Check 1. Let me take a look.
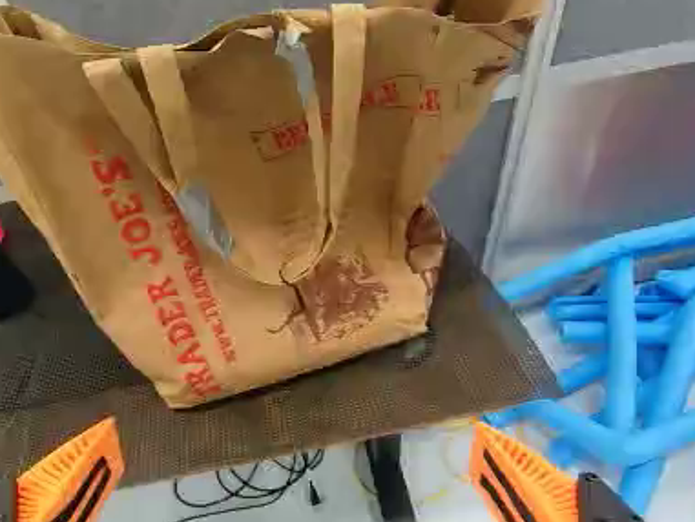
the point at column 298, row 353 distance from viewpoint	405 mm
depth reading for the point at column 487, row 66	313 mm
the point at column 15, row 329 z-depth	515 mm
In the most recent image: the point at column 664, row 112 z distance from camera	1016 mm
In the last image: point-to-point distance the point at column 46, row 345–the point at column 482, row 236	963 mm
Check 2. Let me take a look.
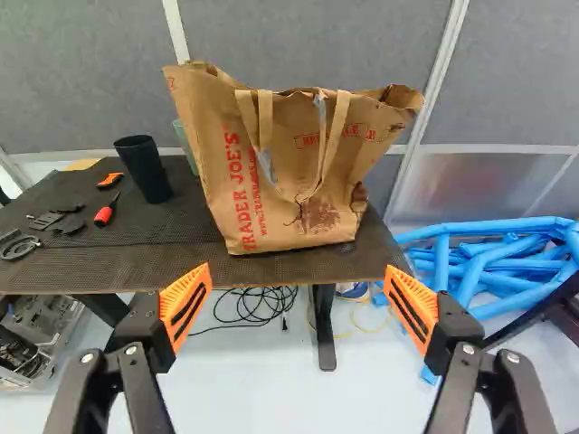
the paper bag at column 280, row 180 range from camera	403 mm
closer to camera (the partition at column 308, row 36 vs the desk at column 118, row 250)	the desk
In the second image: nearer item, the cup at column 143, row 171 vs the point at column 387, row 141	the point at column 387, row 141
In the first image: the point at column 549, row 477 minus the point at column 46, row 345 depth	-350 mm
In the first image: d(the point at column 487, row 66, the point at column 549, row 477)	258 mm
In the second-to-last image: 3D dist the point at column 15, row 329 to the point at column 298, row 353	402 mm
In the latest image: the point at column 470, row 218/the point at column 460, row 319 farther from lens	the point at column 470, row 218
